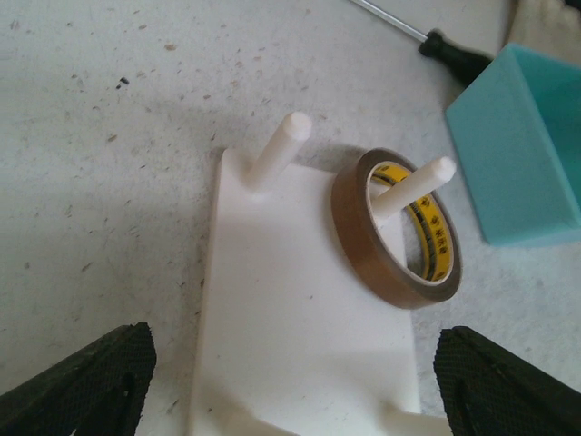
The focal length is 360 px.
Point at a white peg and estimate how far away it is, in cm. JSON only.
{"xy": [427, 179], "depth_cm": 17.9}
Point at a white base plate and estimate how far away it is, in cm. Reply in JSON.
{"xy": [303, 351], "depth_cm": 17.3}
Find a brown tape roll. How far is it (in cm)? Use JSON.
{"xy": [404, 290], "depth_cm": 18.5}
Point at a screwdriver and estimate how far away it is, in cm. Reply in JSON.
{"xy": [465, 63], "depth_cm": 32.9}
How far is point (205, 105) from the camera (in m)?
0.22
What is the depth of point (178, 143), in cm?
20.1
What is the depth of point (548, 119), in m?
0.32
